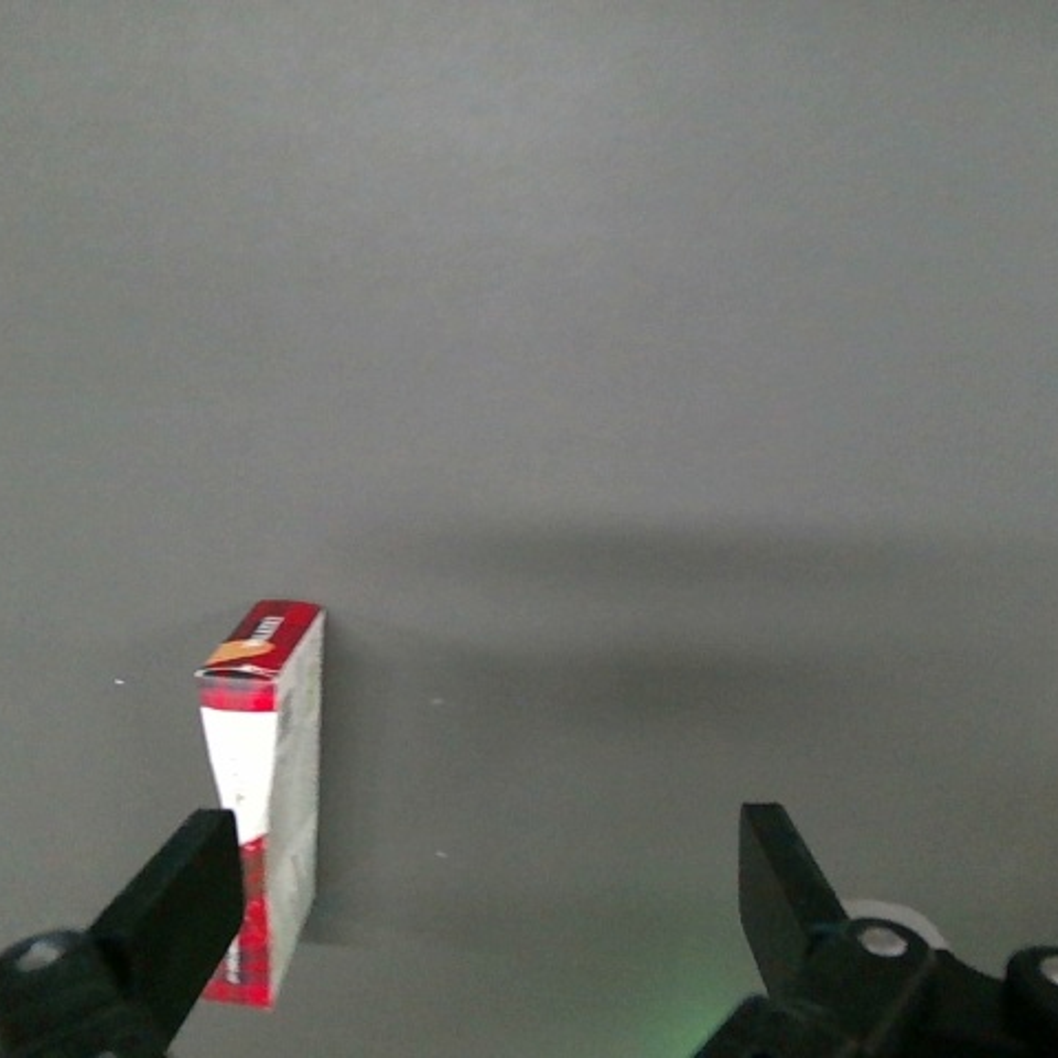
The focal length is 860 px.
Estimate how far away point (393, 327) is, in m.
0.48
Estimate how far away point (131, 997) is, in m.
0.11
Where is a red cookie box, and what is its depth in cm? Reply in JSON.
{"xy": [263, 799], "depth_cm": 44.9}
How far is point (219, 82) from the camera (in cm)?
44.5
